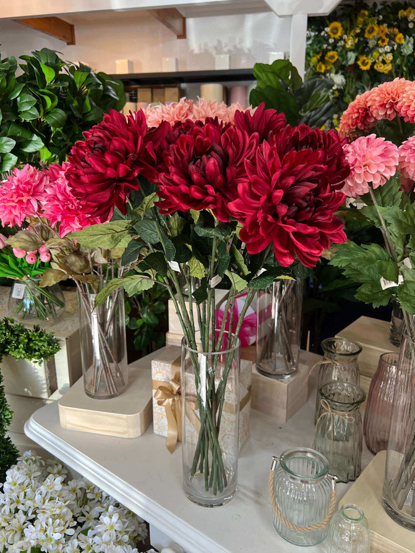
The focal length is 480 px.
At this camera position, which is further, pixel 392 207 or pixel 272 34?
pixel 272 34

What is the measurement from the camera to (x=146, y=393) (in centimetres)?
93

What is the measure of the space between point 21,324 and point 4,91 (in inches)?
19.9

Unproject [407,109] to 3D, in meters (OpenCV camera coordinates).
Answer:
(0.27, -0.23, 0.67)

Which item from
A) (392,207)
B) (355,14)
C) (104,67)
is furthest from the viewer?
(104,67)

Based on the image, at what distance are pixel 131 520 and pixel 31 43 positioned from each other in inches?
124

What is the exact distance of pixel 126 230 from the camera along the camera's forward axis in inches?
22.9

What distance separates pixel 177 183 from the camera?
1.47ft

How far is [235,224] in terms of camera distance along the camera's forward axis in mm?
543

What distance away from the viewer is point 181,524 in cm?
69

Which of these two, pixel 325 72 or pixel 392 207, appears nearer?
pixel 392 207

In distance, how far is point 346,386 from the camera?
31.2 inches

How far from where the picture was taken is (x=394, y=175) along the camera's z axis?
614 mm

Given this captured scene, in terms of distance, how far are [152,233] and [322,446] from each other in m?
0.45

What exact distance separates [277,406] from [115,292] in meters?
0.37

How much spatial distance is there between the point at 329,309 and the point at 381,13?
1.83 meters

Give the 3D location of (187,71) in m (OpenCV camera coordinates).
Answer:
(-0.12, -1.18, 2.78)

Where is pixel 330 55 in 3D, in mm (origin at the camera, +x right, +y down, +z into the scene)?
(660, -1187, 2598)

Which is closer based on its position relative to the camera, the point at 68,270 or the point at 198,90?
the point at 68,270

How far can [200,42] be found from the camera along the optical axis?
9.46 ft

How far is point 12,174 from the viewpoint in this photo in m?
0.97

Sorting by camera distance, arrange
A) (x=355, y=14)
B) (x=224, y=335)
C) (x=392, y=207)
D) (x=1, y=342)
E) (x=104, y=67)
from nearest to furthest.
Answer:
(x=392, y=207), (x=224, y=335), (x=1, y=342), (x=355, y=14), (x=104, y=67)

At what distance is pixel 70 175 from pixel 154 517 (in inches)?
20.6
